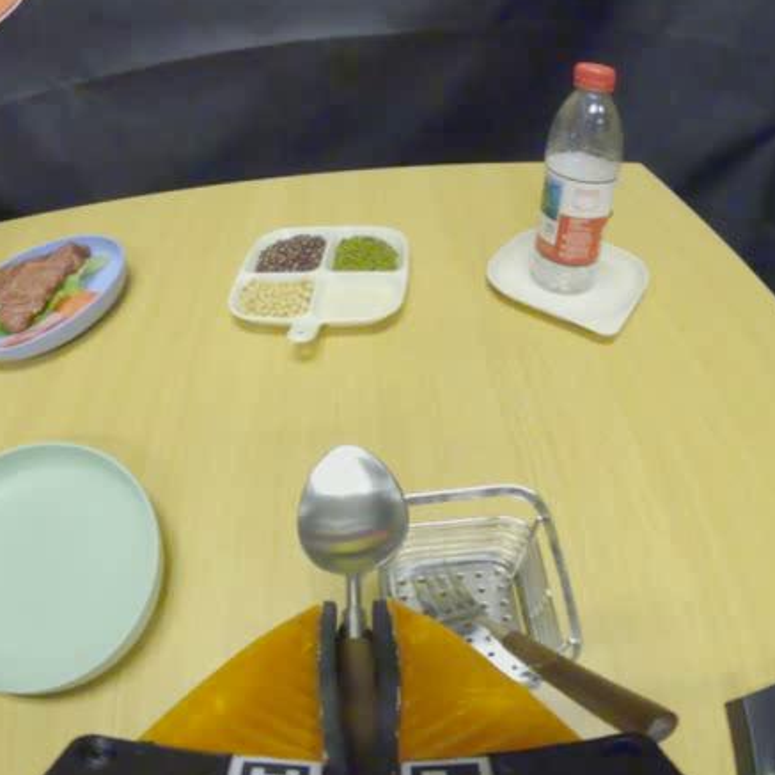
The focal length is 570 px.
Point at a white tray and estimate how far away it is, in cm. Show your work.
Pixel: (353, 295)
Edges: (231, 284), (407, 284)
Span in pixels = 407 − 231 = 176 px
Physical span ≈ 16.6 cm
Depth = focal length × physical span ÷ span in pixels = 570 × 16.6 ÷ 176 = 53.8 cm
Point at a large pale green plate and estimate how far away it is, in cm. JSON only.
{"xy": [31, 582], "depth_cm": 29.7}
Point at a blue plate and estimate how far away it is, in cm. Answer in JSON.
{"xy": [31, 343], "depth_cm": 46.3}
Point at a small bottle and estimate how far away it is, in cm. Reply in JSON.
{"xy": [582, 135], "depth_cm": 39.2}
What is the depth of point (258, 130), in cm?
81.3
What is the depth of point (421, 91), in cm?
78.9
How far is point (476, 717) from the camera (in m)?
0.080
